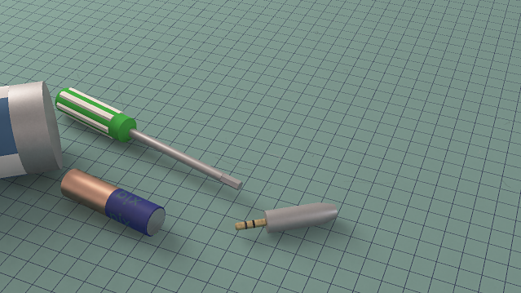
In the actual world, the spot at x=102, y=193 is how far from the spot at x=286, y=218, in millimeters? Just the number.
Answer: 83
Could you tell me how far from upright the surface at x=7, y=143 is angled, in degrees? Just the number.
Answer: 23
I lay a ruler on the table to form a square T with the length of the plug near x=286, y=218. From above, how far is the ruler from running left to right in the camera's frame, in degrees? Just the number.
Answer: 78
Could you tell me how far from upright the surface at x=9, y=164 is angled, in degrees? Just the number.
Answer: 7
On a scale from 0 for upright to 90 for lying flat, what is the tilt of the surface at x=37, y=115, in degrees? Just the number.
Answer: 51
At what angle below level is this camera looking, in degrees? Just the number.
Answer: 40
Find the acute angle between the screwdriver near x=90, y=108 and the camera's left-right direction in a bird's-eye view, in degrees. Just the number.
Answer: 35
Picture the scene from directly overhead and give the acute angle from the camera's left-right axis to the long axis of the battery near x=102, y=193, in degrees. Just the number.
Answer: 31
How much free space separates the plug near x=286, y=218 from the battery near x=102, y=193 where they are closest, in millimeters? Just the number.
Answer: 32
